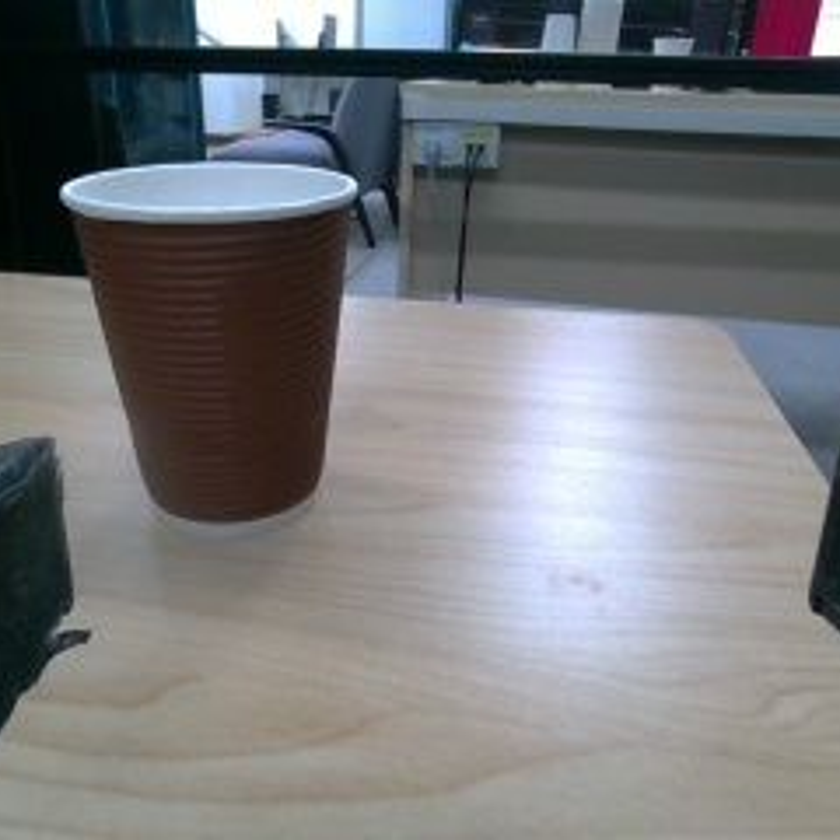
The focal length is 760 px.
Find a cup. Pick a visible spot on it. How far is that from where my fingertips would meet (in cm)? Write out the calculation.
Where the fingertips would meet: at (436, 463), depth ≈ 11.2 cm
Cup: at (222, 334), depth ≈ 21.4 cm
Ahead = object depth - fingertip depth = 21.4 - 11.2 = 10.2 cm
Right of the fingertips ≈ -5.2 cm
Down from the fingertips ≈ -3.0 cm
Total distance = √(ahead² + right² + down²) = √(10.2² + (-5.2)² + (-3.0)²) = 11.8 cm
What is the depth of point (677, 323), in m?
0.462
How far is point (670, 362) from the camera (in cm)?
40.7
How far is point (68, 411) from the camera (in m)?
0.340
